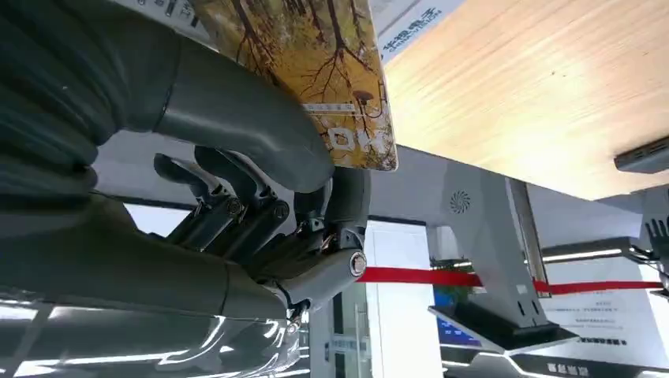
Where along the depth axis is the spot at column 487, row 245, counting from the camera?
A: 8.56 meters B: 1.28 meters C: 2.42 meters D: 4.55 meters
B
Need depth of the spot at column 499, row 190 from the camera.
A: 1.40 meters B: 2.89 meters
A
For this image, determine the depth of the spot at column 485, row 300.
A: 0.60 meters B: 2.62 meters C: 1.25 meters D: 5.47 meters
C
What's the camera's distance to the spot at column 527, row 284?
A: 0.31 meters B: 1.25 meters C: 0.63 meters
B
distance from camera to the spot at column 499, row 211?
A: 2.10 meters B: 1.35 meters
B
